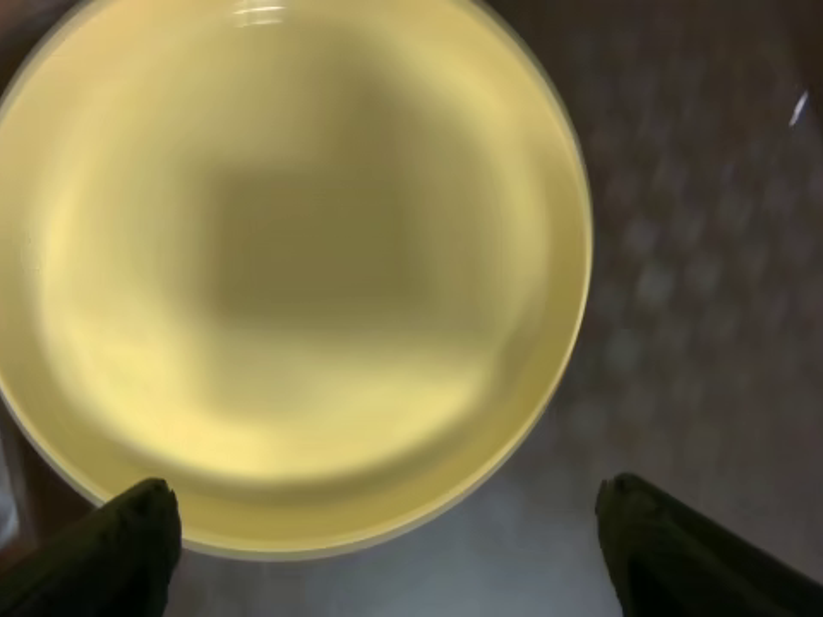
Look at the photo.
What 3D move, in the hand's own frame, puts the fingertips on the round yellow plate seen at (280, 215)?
left 3.5cm, up 1.8cm, forward 11.4cm
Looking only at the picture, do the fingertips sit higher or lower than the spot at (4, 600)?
higher
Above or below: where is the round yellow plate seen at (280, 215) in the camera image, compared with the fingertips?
above
